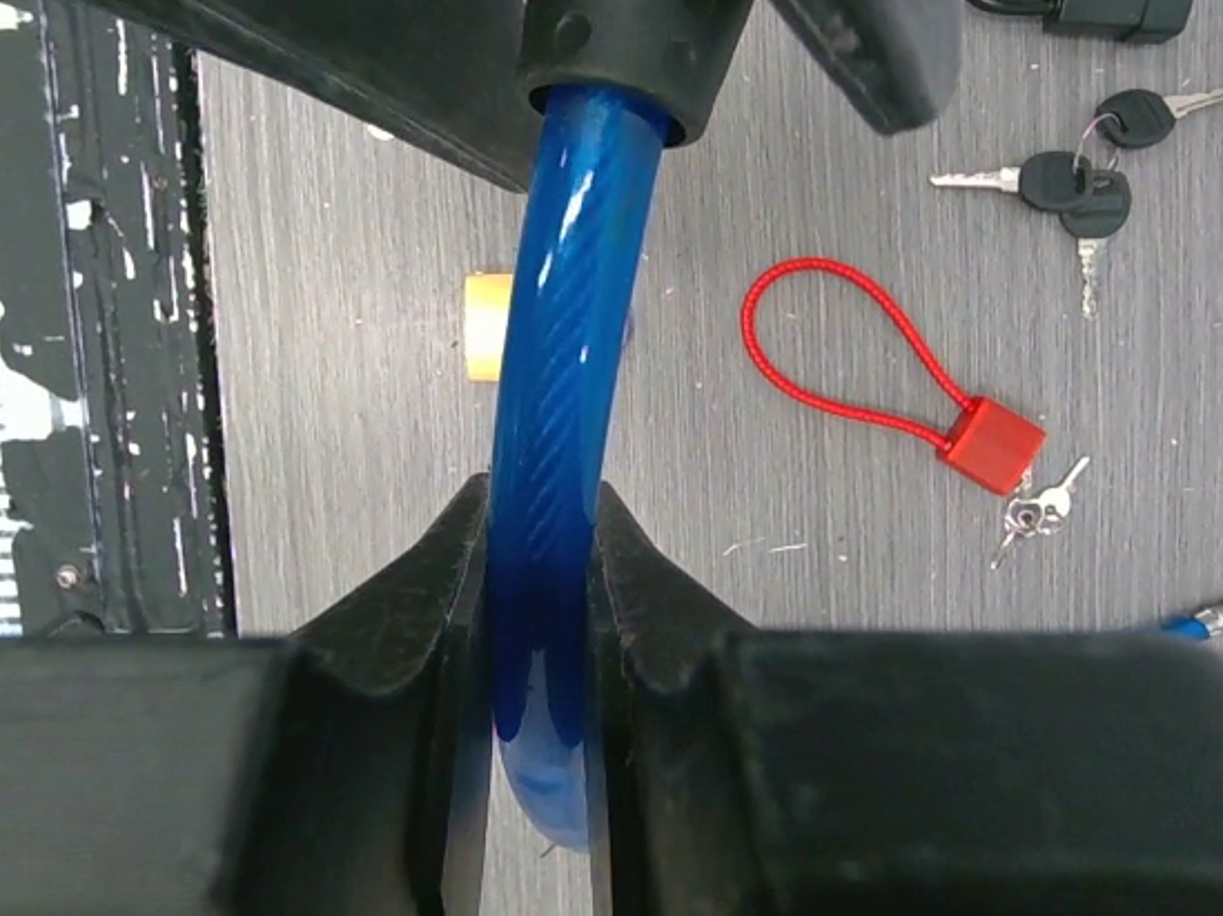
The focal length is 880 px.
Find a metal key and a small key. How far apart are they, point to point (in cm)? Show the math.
Metal key: pixel (1106, 212), depth ≈ 36.8 cm
Small key: pixel (1050, 181), depth ≈ 36.6 cm
Gap in the image plane ≈ 2.8 cm
Depth gap = 36.8 - 36.6 = 0.2 cm
Straight-line distance = √(gap in the image plane² + depth gap²) = √(2.8² + 0.2²) = 2.8 cm
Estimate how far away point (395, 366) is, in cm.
40.9
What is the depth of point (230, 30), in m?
0.091
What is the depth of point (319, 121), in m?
0.401
